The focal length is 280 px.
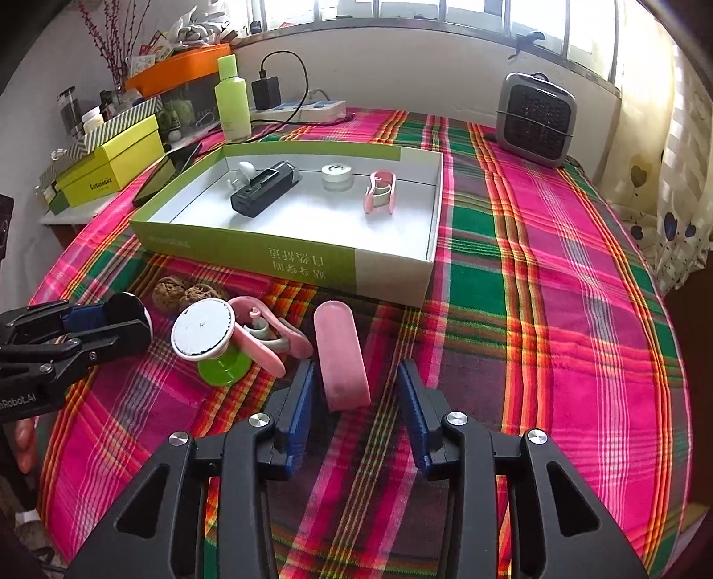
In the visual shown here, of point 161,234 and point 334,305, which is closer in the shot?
point 334,305

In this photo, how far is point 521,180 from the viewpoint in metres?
0.26

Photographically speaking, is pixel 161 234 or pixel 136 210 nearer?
pixel 161 234

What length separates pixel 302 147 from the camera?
238 mm

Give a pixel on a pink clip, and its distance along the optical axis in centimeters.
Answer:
[272,345], 12.4 centimeters

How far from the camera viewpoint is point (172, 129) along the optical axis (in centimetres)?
45.7

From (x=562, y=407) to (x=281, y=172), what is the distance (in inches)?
10.75

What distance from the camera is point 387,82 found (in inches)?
18.25

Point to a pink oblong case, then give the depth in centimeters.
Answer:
(341, 359), 11.2 centimeters

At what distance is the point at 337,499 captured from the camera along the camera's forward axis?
92mm

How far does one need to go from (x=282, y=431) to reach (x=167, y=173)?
1.286ft

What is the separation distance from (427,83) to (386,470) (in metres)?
0.66

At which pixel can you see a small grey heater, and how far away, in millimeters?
(537, 118), 255 millimeters

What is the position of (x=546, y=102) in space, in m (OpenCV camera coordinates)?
(0.262, -0.269, 0.229)

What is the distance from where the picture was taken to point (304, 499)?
0.302ft

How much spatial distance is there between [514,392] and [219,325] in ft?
0.48

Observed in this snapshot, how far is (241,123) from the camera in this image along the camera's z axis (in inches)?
13.54

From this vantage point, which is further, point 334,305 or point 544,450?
point 334,305

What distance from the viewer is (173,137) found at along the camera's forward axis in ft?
1.51

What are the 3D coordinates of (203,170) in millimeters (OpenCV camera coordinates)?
(-162, -139, 240)
